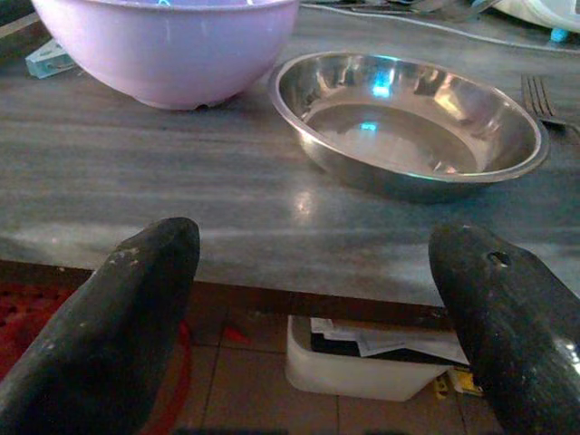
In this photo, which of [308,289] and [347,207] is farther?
[347,207]

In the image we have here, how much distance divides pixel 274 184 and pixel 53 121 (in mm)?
130

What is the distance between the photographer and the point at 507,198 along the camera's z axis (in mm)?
199

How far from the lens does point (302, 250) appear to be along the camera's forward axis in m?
0.15

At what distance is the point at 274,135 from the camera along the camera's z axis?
0.22m

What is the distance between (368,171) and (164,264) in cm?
11.0

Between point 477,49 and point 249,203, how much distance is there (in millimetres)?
387

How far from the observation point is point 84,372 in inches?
2.19

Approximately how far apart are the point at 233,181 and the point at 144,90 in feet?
0.23

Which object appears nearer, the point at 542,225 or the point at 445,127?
the point at 542,225

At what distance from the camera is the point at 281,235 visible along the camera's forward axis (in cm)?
16.0

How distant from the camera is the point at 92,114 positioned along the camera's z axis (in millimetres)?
213

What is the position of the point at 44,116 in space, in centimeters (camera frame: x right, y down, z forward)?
(-13.9, -5.6, 20.7)

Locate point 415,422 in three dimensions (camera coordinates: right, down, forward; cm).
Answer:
(26.0, 44.0, 77.9)

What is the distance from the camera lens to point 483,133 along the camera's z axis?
0.22 metres

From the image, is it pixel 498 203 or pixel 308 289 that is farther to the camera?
pixel 498 203

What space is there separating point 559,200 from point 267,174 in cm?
16.1

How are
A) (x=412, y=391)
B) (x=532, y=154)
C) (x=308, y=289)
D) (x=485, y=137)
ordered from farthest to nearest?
(x=412, y=391) > (x=485, y=137) > (x=532, y=154) > (x=308, y=289)

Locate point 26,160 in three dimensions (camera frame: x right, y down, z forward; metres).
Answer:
(-0.128, -0.026, 0.177)

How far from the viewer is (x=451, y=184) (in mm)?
159

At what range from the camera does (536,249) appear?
171 mm

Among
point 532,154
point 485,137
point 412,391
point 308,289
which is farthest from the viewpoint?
point 412,391

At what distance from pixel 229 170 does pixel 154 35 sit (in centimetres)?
6.9
